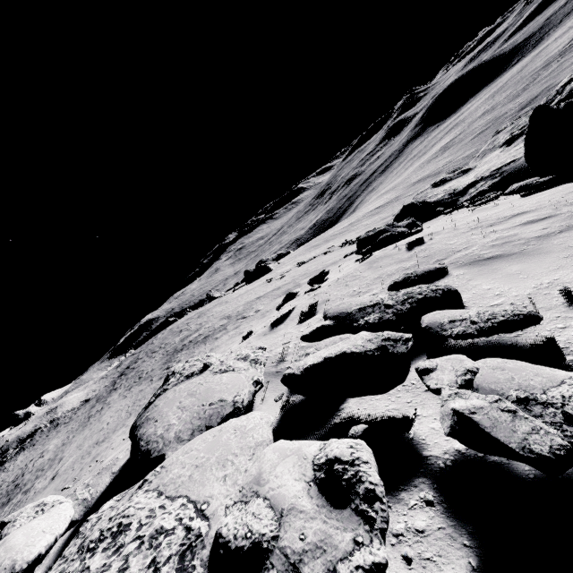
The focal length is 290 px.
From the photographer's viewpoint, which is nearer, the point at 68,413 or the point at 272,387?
the point at 272,387

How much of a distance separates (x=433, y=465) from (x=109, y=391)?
45.1 m

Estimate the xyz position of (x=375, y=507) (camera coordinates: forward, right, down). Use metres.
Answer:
(1.43, 0.44, 1.10)

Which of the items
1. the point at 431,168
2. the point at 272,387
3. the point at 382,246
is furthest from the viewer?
the point at 431,168

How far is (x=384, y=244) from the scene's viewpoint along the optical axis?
11625 mm

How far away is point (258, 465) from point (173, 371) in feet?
10.7

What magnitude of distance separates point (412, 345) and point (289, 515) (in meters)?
1.85

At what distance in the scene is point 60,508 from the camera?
2584 millimetres

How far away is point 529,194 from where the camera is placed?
8781 millimetres

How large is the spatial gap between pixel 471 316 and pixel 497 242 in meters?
3.64

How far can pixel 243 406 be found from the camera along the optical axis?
3135 mm

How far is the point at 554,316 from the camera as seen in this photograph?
120 inches

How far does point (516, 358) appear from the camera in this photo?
2.74m

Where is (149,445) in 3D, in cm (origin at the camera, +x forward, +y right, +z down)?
(271, -129, 150)

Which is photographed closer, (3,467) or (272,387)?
(272,387)

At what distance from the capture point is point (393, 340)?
2.85 m

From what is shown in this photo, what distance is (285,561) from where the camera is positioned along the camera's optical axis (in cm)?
134

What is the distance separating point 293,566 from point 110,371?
77.8 metres

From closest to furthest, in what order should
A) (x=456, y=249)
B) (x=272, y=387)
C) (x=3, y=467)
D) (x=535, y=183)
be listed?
(x=272, y=387)
(x=456, y=249)
(x=535, y=183)
(x=3, y=467)

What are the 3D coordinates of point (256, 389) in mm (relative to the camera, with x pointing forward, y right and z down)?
(3480, -364, 1256)

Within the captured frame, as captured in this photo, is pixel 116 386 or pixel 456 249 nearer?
pixel 456 249

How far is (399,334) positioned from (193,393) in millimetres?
2406

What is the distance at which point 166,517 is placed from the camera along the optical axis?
1.66 m
